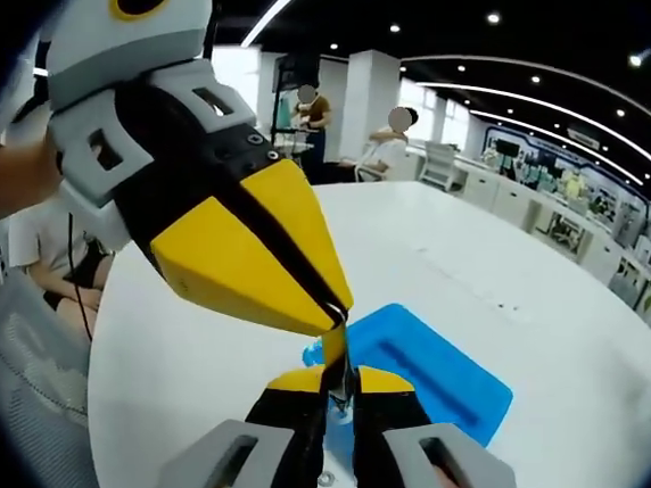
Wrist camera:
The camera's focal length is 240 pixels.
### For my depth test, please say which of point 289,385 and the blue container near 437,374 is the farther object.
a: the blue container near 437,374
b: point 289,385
a

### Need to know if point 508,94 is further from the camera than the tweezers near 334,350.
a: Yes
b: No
a

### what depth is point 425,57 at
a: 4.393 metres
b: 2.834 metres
b

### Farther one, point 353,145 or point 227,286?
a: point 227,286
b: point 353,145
b

